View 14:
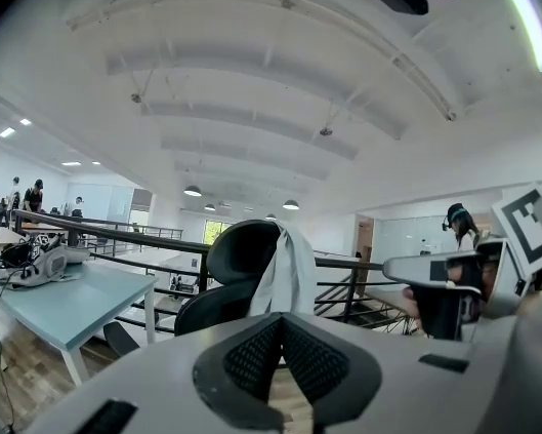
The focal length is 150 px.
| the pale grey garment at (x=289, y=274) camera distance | 36cm |
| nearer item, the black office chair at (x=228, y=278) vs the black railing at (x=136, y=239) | The black office chair |
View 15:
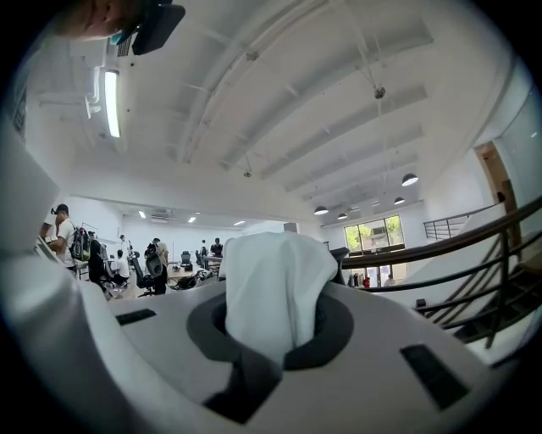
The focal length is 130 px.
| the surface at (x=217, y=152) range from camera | 334cm |
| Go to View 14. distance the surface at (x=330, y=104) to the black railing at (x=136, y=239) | 373cm |
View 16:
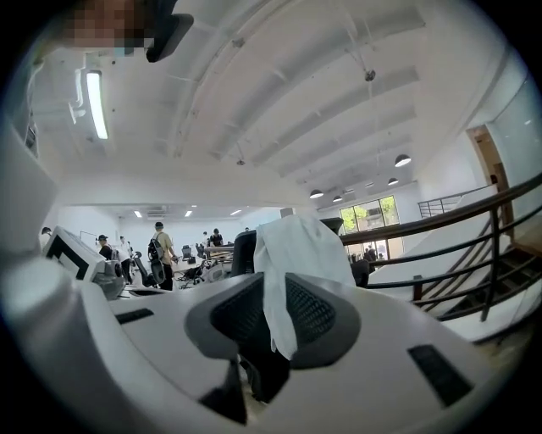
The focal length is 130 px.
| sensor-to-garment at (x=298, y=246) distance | 20cm |
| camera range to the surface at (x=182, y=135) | 237cm |
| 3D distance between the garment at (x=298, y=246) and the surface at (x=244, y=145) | 435cm |
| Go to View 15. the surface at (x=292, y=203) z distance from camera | 619cm |
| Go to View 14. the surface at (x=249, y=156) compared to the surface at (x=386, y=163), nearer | The surface at (x=386, y=163) |
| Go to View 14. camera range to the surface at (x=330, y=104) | 269cm |
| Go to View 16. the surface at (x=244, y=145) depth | 381cm |
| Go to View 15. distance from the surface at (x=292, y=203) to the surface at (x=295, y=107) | 438cm |
